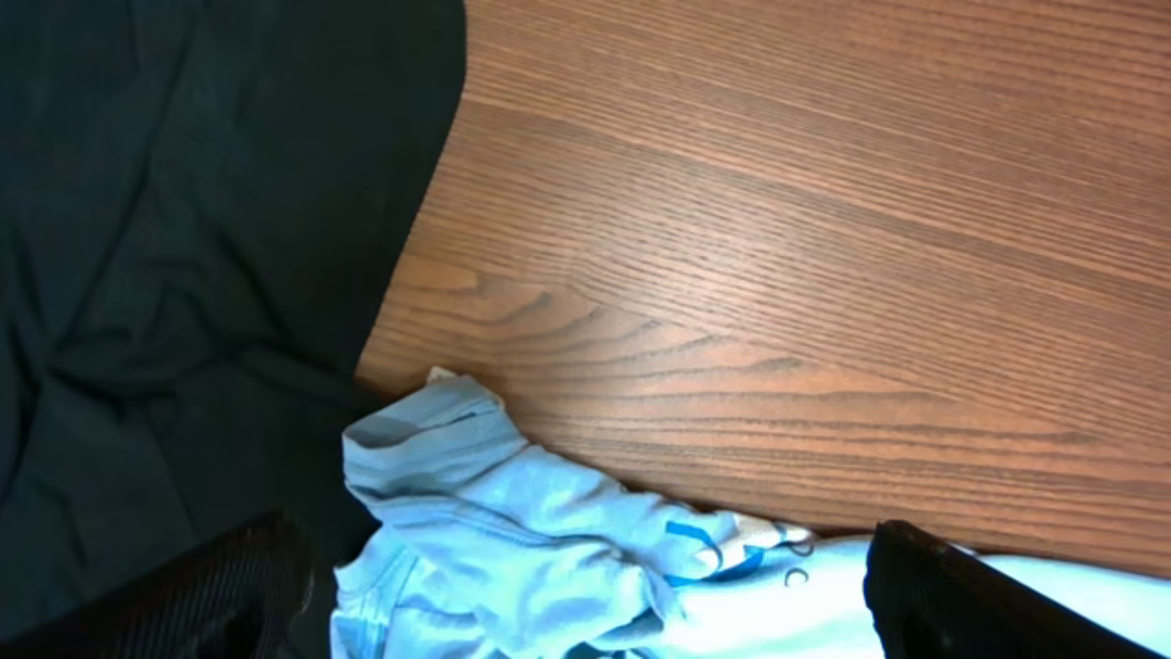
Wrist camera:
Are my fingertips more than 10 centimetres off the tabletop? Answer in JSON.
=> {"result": true}
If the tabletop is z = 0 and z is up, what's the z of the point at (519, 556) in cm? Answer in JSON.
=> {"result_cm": 2.2}
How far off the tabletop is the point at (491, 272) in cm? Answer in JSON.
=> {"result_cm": 0.0}
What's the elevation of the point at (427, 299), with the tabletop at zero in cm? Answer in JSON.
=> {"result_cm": 0.0}
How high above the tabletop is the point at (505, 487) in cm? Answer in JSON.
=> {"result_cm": 1.8}
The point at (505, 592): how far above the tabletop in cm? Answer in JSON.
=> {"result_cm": 2.2}
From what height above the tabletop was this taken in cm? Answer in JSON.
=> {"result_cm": 32.6}
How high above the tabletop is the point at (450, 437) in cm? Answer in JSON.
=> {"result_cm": 1.7}
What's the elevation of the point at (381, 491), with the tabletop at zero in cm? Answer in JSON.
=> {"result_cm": 1.8}
